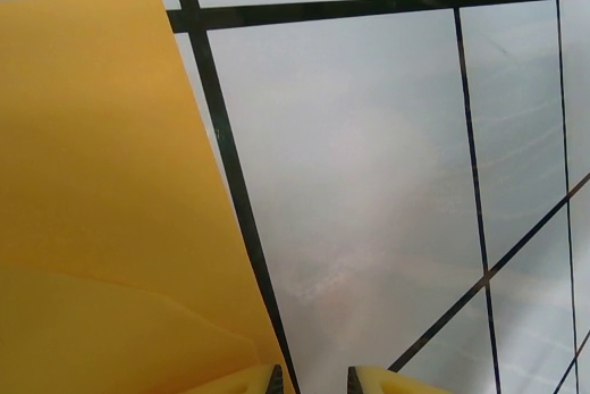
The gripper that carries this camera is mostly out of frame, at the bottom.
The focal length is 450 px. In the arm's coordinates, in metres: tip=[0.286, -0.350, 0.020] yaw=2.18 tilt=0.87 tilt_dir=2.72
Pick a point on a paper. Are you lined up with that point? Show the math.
Paper: pixel (84, 231)
Spot straight below the gripper: (279, 370)
Offset right in the image ≈ -0.042 m
Offset up in the image ≈ 0.034 m
Image right, in the arm's axes = (cos(yaw), sin(yaw)) = (cos(2.18), sin(2.18)) = (-0.572, 0.820)
Image up, in the arm's axes = (-sin(yaw), cos(yaw)) = (-0.820, -0.572)
Move = offset right × image right + offset up × image up = -0.042 × (-0.572, 0.820) + 0.034 × (-0.820, -0.572) = (-0.004, -0.054) m
New position = tip + move = (0.286, -0.350) + (-0.004, -0.054) = (0.282, -0.404) m
Length of the move = √((-0.004)² + (-0.054)²) = 0.054 m
Lined up (within 0.02 m)? 0.054 ≥ 0.02, so no
